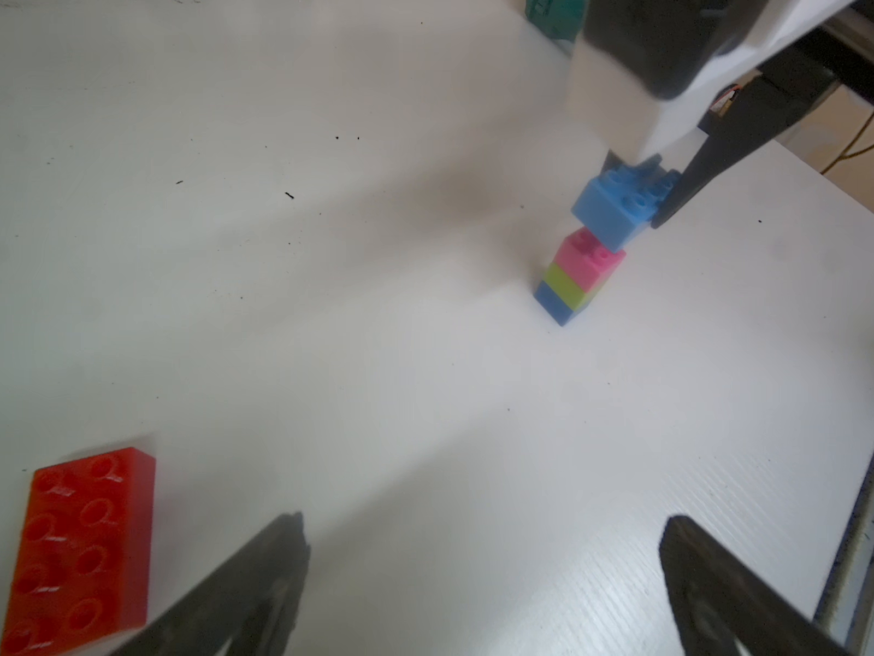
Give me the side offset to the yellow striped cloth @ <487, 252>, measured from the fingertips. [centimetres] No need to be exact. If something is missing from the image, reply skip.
skip
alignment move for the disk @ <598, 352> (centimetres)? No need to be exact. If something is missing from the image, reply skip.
skip
